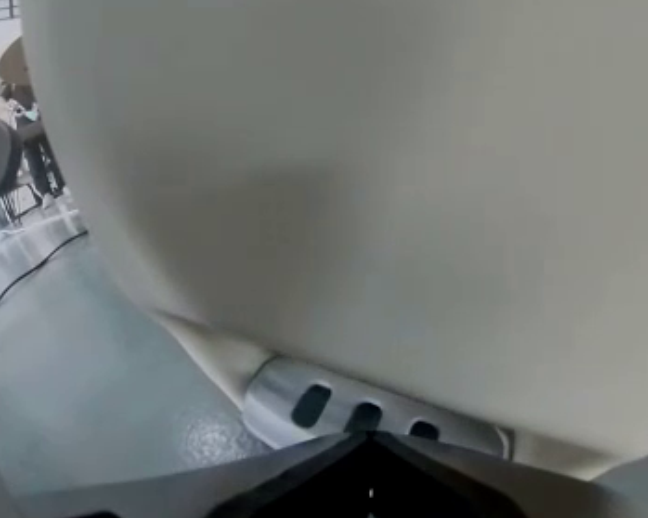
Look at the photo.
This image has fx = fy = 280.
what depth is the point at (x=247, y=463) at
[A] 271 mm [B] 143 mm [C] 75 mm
[C]
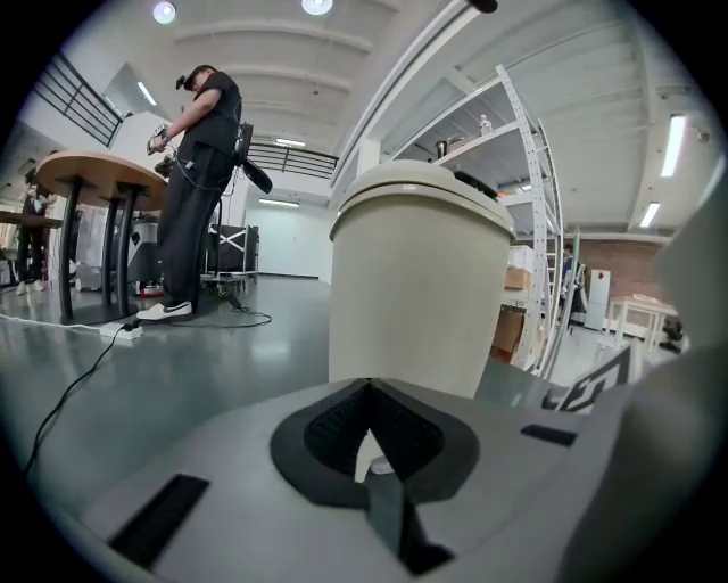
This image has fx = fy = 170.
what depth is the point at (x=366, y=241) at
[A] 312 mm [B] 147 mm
[B]
